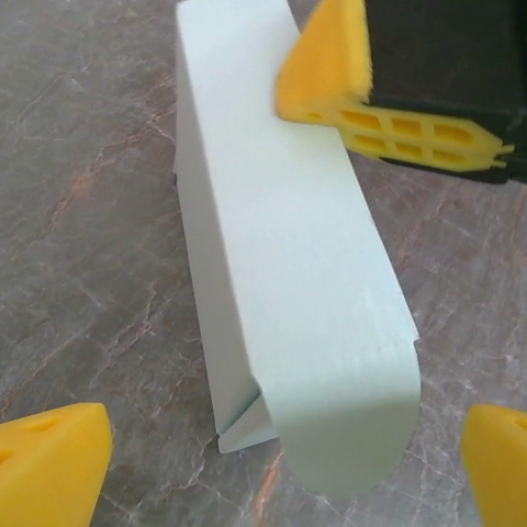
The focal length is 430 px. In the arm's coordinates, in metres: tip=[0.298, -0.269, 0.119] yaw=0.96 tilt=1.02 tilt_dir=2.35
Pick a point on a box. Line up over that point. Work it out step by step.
Box: pixel (296, 275)
Spot straight below the gripper: (277, 430)
Offset right in the picture ≈ 0.003 m
Offset up in the picture ≈ 0.036 m
Picture right, in the arm's axes = (cos(yaw), sin(yaw)) = (cos(0.96), sin(0.96)) = (0.574, 0.819)
Picture up, in the arm's axes = (-sin(yaw), cos(yaw)) = (-0.819, 0.574)
Move = offset right × picture right + offset up × picture up = 0.003 × (0.574, 0.819) + 0.036 × (-0.819, 0.574) = (-0.028, 0.023) m
Target = tip + move = (0.298, -0.269) + (-0.028, 0.023) = (0.270, -0.246) m
Length of the move = √((-0.028)² + 0.023²) = 0.036 m
Lined up already (within 0.02 m)? 0.036 ≥ 0.02, so no
